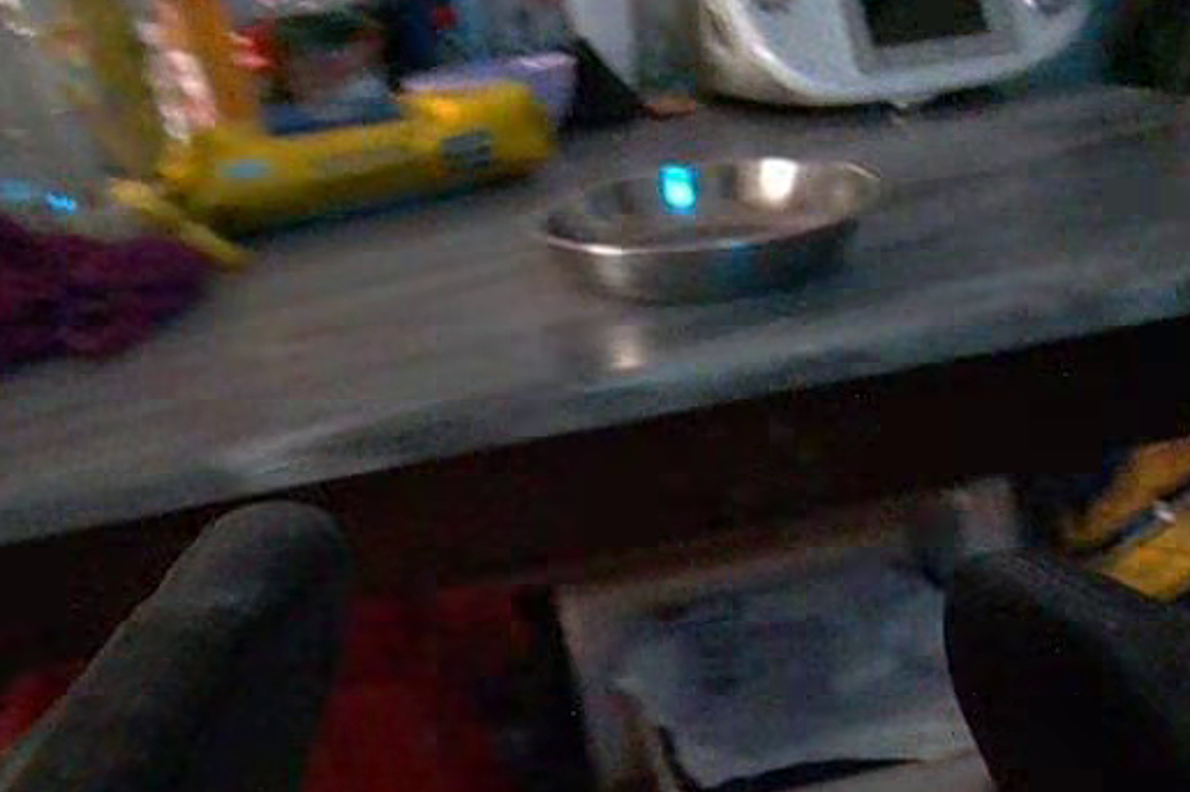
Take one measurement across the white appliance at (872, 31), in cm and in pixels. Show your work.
Real size ≈ 27.2 cm
Edge pixels: (701, 31), (1077, 31)
Apparent size = 1077 - 701 = 376 px
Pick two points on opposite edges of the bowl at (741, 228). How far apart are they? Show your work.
Real size ≈ 12.5 cm
Edge pixels: (549, 242), (855, 220)
Apparent size = sqrt((855 - 549)^2 + (242 - 220)^2) = 307 px
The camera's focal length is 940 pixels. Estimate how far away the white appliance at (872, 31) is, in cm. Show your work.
Distance = focal length * real size / apparent size = 940 * 27.2 / 376 = 68.0 cm
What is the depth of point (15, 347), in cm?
43.6
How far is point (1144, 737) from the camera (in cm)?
6.9
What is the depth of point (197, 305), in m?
0.499
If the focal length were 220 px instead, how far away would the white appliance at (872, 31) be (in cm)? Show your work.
Distance = focal length * real size / apparent size = 220 * 27.2 / 376 = 15.9 cm
